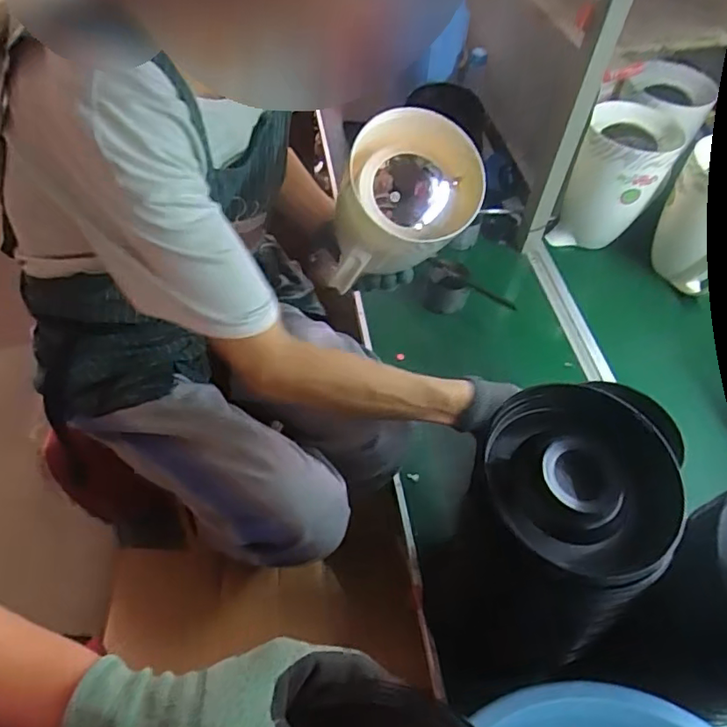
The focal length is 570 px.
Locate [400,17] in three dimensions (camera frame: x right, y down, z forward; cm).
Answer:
(3.8, -35.1, 58.3)

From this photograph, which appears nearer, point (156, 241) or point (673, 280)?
point (156, 241)

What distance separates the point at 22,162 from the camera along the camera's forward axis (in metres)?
0.562

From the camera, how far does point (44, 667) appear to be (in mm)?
302

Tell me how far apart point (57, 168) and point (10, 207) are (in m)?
0.150

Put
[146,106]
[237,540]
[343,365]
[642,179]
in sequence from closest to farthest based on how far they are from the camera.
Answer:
1. [146,106]
2. [343,365]
3. [237,540]
4. [642,179]

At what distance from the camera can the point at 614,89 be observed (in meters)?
1.013

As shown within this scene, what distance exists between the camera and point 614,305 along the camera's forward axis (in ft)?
3.631

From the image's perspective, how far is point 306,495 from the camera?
23.96 inches

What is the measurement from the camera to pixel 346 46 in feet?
2.135

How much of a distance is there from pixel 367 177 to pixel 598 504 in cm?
43.7

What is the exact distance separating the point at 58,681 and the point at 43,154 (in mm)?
445

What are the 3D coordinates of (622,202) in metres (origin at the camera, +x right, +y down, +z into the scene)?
(0.437, -0.271, 0.967)

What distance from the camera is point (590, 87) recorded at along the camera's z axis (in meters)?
0.813

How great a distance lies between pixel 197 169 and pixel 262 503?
337 mm

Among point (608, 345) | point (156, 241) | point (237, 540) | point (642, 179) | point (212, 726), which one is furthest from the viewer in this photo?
point (608, 345)

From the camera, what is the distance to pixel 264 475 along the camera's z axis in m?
0.617

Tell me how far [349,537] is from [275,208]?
542 millimetres

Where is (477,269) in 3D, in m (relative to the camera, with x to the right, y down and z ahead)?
(0.215, -0.179, 1.088)

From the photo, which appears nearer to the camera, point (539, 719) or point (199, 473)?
point (539, 719)

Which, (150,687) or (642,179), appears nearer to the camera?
(150,687)

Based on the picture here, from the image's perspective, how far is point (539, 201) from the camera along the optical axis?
977 millimetres

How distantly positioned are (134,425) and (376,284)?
0.381 m
